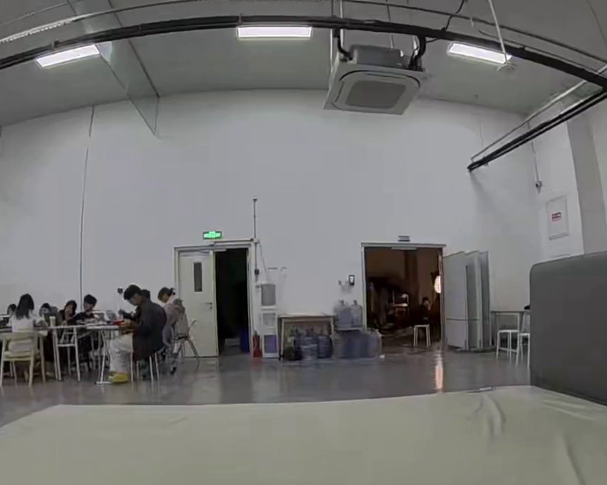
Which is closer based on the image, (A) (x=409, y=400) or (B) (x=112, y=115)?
(A) (x=409, y=400)

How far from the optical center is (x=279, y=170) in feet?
24.935

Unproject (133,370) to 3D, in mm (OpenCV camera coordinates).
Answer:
(-2245, 1577, 4676)

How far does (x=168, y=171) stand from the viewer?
7445 mm

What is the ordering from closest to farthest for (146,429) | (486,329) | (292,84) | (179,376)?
(146,429), (179,376), (486,329), (292,84)

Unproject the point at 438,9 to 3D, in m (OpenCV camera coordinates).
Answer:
(1.894, -3.574, 5.126)

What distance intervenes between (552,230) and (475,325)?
122.92 inches

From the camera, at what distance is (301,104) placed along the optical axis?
7884mm

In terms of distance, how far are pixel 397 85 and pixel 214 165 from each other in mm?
4254

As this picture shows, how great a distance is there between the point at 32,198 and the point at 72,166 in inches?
43.44

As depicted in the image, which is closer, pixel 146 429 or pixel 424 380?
pixel 146 429

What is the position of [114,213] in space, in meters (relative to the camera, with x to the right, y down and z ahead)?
(-3.644, -0.691, 7.222)

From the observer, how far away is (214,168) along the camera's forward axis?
24.667 ft

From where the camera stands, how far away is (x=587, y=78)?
161.37 inches

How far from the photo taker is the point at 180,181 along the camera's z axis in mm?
7428

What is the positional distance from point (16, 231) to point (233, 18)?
6404 mm

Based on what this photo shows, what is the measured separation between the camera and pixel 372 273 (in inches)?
310.48

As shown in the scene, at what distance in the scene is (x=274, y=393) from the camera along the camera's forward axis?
4070 millimetres

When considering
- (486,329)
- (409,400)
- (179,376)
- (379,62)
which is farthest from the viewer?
(486,329)

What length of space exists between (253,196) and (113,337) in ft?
12.385

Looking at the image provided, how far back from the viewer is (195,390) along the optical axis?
4.241 metres

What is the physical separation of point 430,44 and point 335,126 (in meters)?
2.488

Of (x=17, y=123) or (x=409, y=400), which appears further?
(x=17, y=123)
